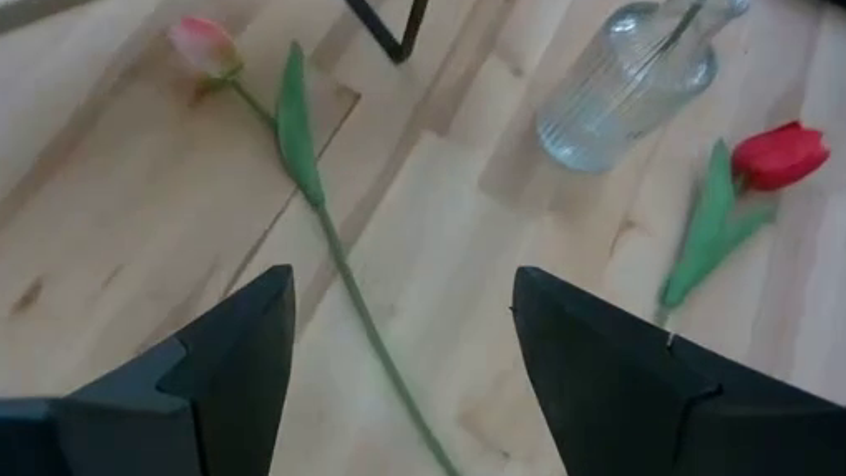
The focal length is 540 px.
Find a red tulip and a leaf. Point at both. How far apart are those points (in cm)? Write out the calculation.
Red tulip: at (782, 155), depth ≈ 33.4 cm
Leaf: at (292, 113), depth ≈ 31.7 cm
Difference across the image ≈ 30.6 cm
Depth difference = 33.4 − 31.7 = 1.7 cm
Straight-line distance = √(difference across the image² + depth difference²) = √(30.6² + 1.7²) = 30.6 cm
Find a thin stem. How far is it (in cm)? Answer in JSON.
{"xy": [337, 249], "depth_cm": 29.8}
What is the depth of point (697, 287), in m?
0.32
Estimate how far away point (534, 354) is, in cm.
9.5
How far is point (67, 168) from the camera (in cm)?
29.4
